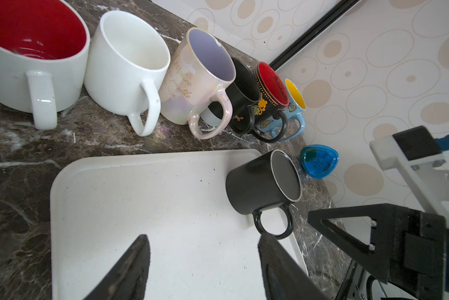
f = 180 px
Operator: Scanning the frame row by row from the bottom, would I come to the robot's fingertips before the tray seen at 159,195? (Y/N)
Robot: Y.
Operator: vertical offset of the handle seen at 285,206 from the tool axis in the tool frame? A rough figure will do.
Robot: Down 11 centimeters.
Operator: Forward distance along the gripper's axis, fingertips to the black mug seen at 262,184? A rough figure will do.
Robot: 14 centimeters.
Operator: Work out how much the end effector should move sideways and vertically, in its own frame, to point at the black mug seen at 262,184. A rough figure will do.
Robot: Right 9 centimeters and down 8 centimeters.
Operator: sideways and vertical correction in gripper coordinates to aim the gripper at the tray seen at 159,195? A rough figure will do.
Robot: Left 6 centimeters and down 7 centimeters.
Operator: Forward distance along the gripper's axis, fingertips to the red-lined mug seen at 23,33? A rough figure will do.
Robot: 16 centimeters.
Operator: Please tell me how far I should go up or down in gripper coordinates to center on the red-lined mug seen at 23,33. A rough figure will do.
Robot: Up 10 centimeters.
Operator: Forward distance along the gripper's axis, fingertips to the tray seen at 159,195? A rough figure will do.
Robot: 12 centimeters.
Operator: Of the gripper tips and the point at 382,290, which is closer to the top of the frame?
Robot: The gripper tips.
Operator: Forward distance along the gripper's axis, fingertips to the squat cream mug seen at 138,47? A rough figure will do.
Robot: 21 centimeters.
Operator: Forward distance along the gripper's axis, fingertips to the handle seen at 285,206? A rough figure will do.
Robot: 13 centimeters.
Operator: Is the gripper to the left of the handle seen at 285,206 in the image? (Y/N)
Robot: Y.
